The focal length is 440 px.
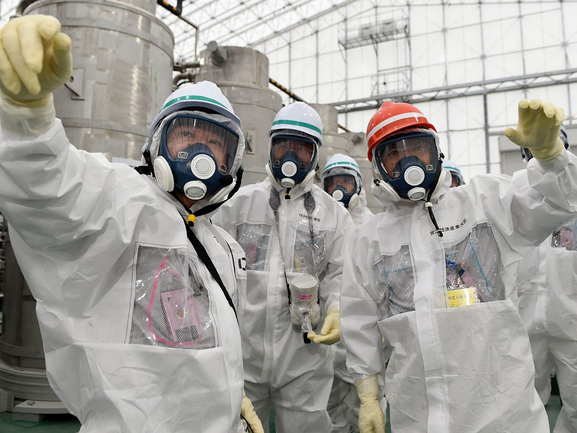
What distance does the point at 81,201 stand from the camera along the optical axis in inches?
42.0

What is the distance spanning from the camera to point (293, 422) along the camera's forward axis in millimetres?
2317

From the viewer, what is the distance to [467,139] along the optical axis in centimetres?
1351

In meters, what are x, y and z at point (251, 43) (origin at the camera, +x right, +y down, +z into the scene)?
(-1.43, -6.66, 16.79)

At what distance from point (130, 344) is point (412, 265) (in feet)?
3.63

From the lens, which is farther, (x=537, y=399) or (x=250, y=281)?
(x=250, y=281)

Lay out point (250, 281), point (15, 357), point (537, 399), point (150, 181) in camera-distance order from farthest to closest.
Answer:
point (15, 357) → point (250, 281) → point (537, 399) → point (150, 181)

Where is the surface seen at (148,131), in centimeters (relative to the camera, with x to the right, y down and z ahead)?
(-108, -66, 333)

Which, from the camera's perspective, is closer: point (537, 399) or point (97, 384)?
point (97, 384)

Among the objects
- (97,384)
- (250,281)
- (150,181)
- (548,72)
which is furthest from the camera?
(548,72)

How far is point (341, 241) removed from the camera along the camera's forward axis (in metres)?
2.61

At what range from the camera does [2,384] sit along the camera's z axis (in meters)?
3.13

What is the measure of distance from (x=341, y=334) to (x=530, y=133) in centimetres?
115

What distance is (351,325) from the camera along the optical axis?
6.49 ft

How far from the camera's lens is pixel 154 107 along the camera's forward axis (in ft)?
11.2

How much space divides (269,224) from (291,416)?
1.04 metres

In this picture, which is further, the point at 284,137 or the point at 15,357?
the point at 15,357

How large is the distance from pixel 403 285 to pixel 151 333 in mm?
1004

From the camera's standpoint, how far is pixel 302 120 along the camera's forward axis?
8.44 feet

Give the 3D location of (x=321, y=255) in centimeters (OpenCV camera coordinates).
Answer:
(19, 23, 255)

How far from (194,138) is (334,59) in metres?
15.2

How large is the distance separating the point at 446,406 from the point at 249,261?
4.11 ft

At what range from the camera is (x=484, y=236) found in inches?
67.9
